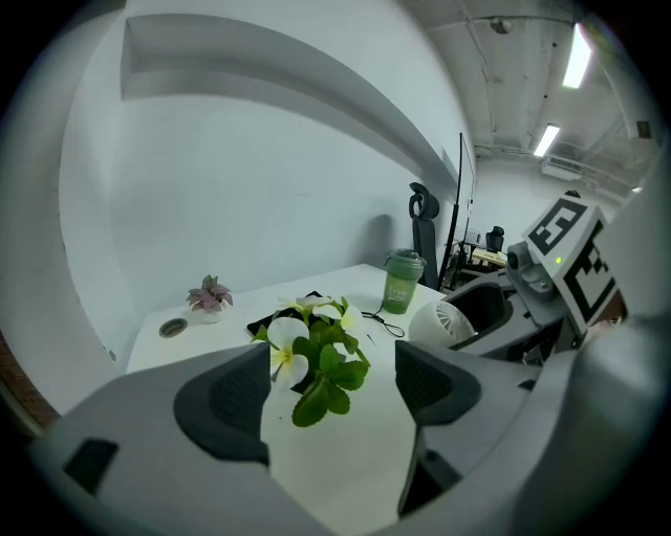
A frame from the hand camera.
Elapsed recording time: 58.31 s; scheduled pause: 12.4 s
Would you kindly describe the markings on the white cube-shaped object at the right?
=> It has bold black-and-white square patterns, like fiducial markers, on its faces.
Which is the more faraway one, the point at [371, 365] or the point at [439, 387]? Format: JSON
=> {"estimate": "point at [371, 365]"}
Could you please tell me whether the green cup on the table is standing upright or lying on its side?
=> Standing upright
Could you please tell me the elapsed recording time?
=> 58.31 s
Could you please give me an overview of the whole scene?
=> A gripper with dark finger pads is positioned over a white table, with white flowers and green leaves visible between its jaws. The table also holds a small pinkish plant in a pale pot and a green lidded cup, with a pale wall behind it. To the right are other robotic-looking equipment, a black chair headrest and a room with bright ceiling lights.
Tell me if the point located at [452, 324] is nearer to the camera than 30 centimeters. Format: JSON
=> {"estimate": true}
